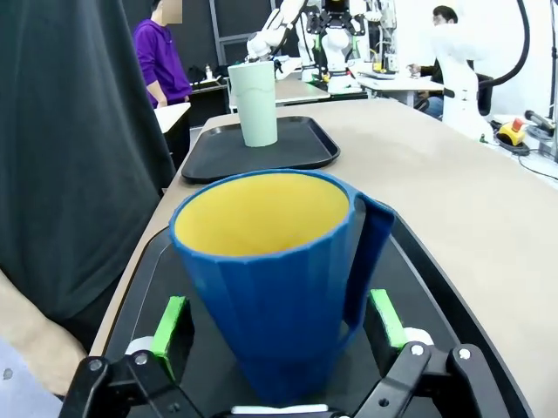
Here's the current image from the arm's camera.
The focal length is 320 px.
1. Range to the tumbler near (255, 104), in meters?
approx. 0.553 meters
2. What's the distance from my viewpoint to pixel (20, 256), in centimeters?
approx. 24.3 centimeters
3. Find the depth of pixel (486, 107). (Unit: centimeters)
approx. 225.2 centimeters
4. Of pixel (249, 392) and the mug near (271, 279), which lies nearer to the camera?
the mug near (271, 279)
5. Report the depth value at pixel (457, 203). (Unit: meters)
approx. 0.341 meters
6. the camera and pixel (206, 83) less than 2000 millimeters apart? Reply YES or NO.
NO
